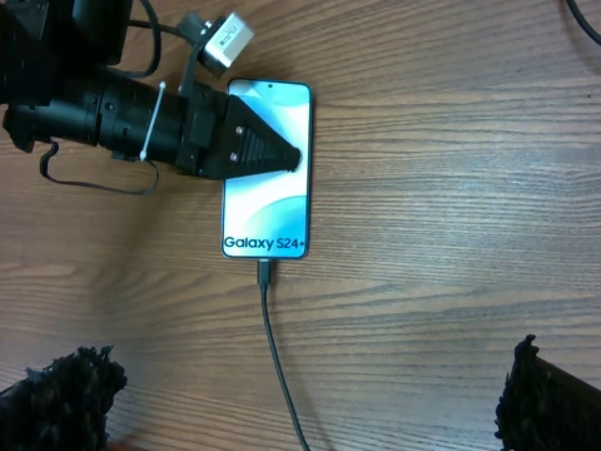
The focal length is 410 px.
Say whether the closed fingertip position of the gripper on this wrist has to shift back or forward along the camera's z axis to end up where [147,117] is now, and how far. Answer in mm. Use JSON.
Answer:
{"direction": "forward", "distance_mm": 198}

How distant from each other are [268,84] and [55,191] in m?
0.313

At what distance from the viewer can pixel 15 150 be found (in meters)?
0.535

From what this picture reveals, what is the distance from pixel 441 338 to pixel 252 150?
0.215 meters

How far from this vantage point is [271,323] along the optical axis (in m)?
0.381

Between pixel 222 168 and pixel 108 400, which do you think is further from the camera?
pixel 222 168

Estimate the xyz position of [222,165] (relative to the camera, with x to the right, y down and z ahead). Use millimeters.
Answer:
(-60, -46, 317)

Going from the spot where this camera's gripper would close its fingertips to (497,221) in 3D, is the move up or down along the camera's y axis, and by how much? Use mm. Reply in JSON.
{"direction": "up", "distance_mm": 38}

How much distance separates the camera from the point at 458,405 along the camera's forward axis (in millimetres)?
316

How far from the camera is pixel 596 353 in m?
0.284

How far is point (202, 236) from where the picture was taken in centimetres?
41.7

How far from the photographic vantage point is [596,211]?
29.0 centimetres

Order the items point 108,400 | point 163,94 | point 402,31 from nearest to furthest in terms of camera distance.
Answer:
point 108,400
point 163,94
point 402,31

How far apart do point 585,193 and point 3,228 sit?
64.3 cm

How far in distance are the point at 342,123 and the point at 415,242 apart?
0.412 ft

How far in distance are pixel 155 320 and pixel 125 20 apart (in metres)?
0.283

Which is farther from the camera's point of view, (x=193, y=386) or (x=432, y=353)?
(x=193, y=386)

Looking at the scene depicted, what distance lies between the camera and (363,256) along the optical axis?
0.353 metres

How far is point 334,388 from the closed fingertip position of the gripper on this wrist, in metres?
0.282

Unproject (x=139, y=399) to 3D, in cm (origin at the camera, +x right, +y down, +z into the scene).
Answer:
(-16.9, 18.3, 43.2)

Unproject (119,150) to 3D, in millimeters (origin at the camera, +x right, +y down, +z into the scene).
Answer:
(-135, -56, 307)

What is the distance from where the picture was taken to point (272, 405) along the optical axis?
1.230 feet

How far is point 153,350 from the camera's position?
0.430 metres

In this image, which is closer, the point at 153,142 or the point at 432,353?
the point at 153,142

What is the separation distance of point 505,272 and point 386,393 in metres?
0.139

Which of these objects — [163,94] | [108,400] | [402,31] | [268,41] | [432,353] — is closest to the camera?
[108,400]

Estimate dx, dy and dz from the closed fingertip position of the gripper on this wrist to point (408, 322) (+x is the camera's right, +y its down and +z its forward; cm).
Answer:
(8.7, 4.6, 24.0)
